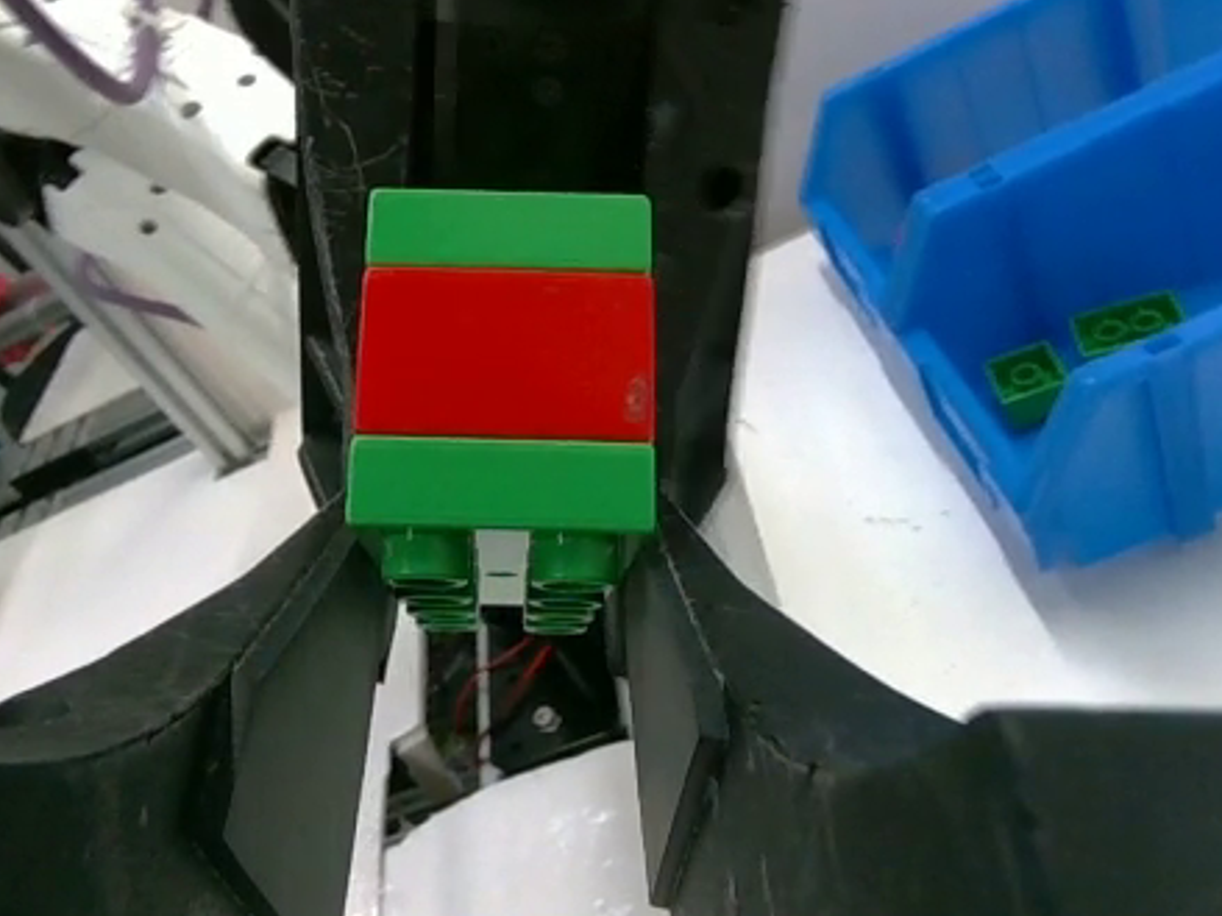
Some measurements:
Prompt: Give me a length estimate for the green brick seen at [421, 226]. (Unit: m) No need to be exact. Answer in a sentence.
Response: A ruler laid along the green brick seen at [421, 226] would read about 0.03 m.

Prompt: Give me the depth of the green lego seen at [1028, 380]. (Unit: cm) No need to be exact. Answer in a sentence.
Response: The camera is separated from the green lego seen at [1028, 380] by 53 cm.

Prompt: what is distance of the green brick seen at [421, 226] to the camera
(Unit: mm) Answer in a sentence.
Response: The distance between the lens and the green brick seen at [421, 226] is 119 mm.

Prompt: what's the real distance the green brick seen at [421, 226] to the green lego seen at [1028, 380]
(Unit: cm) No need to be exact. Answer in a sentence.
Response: In the real scene, the green brick seen at [421, 226] and the green lego seen at [1028, 380] are separated by 48 cm, point to point.

